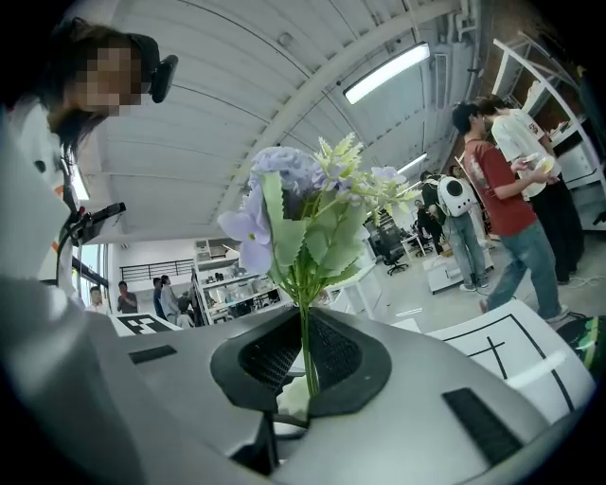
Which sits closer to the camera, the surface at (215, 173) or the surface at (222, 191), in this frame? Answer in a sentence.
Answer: The surface at (215, 173) is closer to the camera.
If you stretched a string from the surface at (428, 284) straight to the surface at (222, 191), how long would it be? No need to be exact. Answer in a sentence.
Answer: My estimate is 4.0 metres.
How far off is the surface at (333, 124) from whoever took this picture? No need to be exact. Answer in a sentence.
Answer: Its depth is about 1.9 metres.
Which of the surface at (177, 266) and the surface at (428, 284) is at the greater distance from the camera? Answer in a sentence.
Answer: I think the surface at (177, 266).
